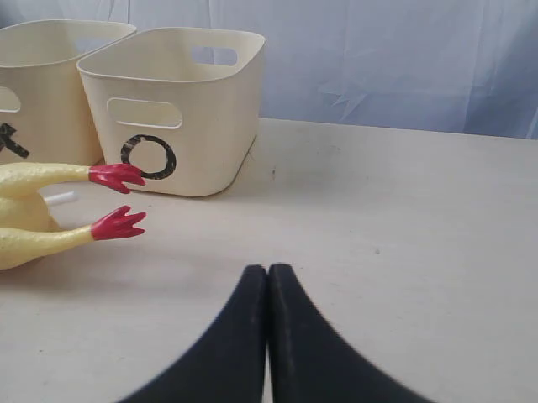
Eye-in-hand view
Question: Work out how far the gripper fingertips are from the red feet near 118,222. Use inches.
Answer: 9.6 in.

